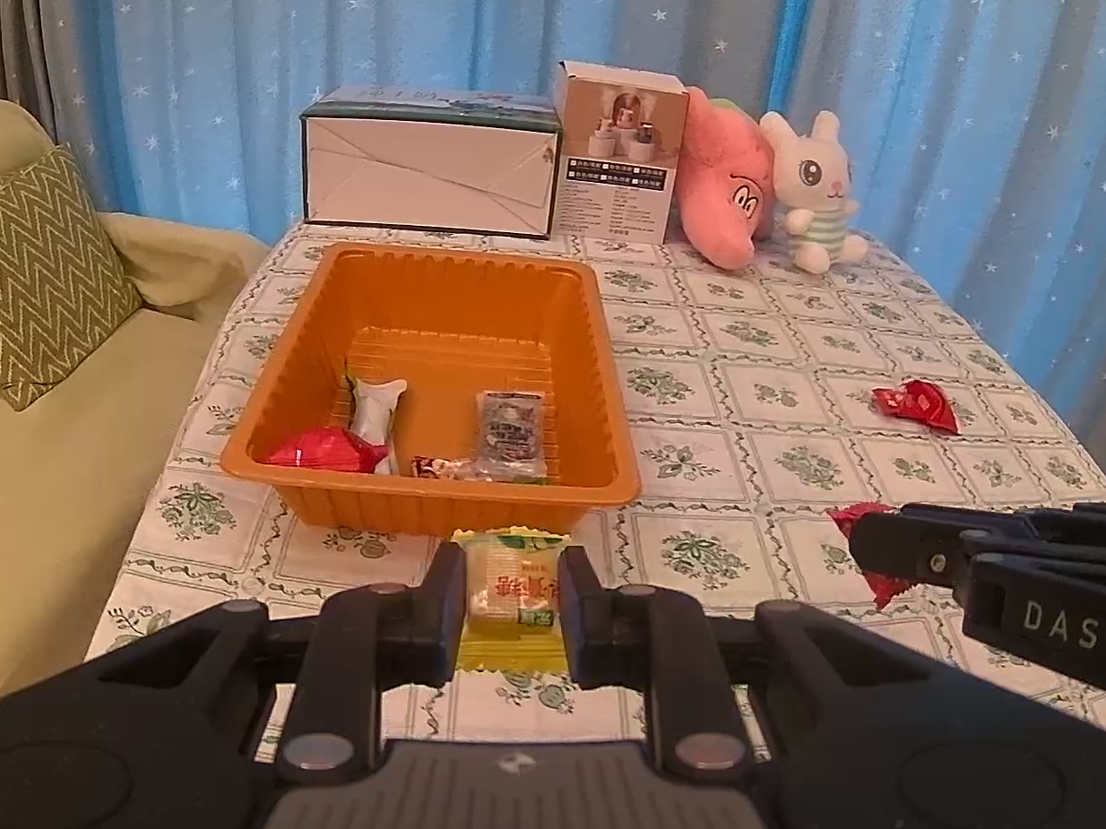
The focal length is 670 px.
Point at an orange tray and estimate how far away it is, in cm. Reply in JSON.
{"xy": [454, 325], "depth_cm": 54.3}
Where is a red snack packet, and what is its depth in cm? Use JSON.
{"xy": [923, 402], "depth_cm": 51.5}
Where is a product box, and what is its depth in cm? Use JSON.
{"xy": [430, 159], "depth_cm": 66.7}
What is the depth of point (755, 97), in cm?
82.3
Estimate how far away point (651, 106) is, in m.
0.655
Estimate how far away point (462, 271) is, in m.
0.527
